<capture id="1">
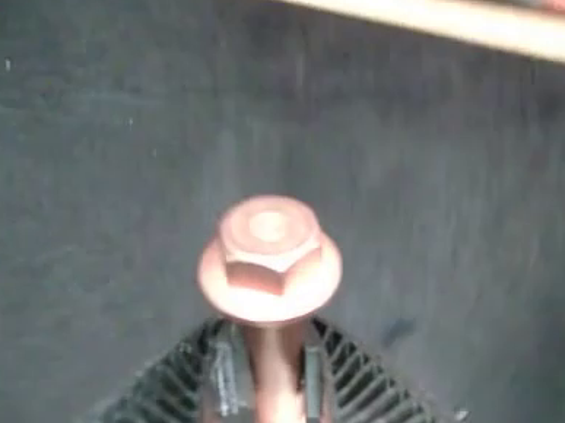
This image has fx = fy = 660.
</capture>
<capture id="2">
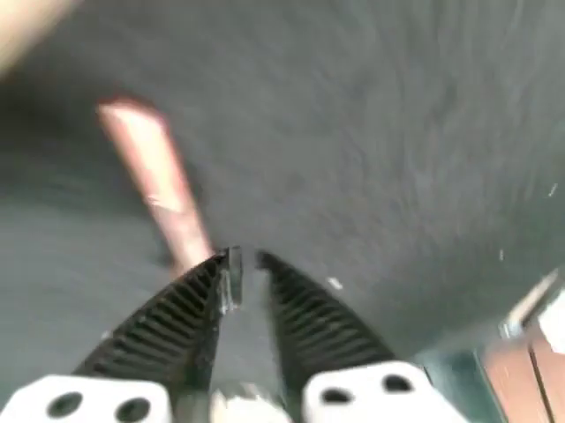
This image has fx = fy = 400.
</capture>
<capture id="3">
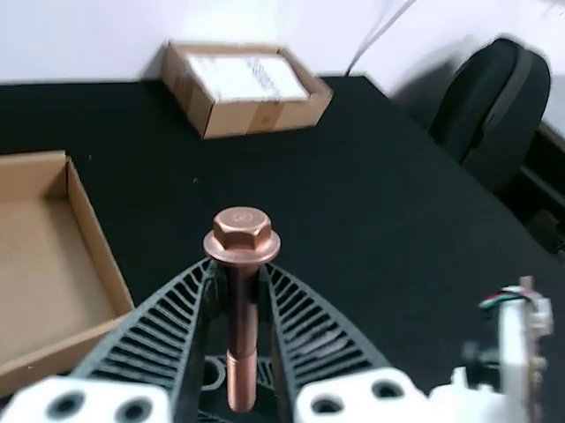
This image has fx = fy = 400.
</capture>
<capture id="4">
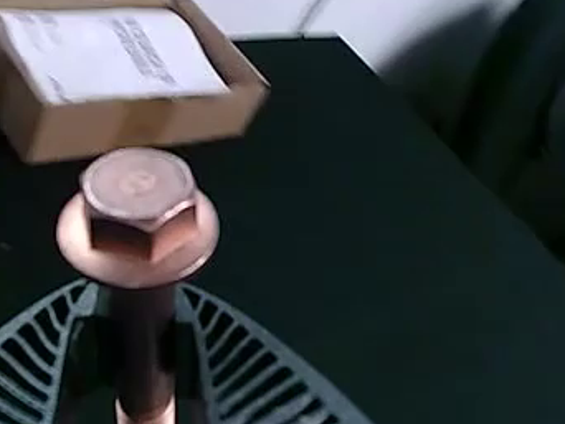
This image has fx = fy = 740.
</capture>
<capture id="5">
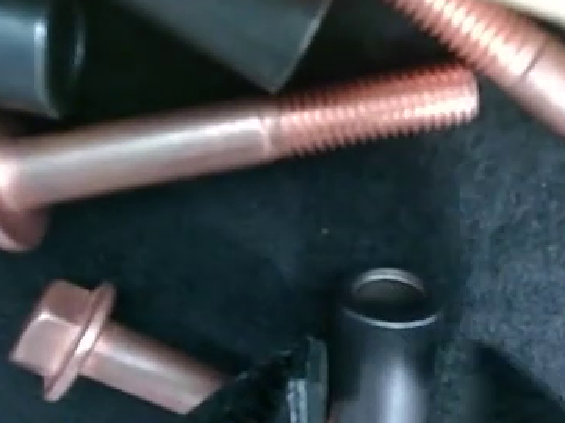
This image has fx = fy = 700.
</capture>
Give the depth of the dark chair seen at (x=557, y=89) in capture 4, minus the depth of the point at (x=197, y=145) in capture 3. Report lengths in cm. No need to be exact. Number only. 36
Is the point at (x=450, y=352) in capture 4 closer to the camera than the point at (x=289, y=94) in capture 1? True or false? False
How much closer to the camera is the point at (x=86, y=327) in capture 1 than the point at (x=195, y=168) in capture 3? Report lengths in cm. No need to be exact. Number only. 23
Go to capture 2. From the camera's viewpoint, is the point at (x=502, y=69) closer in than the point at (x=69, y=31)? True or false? False
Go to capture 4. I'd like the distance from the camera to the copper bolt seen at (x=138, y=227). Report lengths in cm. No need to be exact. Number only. 10
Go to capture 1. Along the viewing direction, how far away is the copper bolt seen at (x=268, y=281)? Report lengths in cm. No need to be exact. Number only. 10
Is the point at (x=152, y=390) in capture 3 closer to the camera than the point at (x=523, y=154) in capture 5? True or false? True
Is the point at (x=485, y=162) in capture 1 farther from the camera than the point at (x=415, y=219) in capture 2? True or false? True
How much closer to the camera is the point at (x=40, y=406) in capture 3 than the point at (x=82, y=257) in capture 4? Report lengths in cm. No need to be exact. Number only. 4
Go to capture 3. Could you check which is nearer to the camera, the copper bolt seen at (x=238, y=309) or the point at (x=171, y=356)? point at (x=171, y=356)
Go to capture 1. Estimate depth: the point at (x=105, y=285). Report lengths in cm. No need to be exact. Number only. 23
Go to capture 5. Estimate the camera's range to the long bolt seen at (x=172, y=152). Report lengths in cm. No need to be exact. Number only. 10
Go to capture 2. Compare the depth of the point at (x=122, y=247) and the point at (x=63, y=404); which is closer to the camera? point at (x=63, y=404)
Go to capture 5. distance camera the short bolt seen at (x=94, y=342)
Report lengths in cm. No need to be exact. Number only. 12
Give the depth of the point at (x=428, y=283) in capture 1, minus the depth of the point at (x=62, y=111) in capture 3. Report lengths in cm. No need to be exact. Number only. -24
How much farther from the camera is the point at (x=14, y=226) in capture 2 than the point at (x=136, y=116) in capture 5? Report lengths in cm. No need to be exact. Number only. 2
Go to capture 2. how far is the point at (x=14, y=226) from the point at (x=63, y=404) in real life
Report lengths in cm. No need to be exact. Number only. 9
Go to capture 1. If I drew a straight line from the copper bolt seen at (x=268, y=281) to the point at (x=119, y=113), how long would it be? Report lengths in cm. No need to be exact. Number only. 13
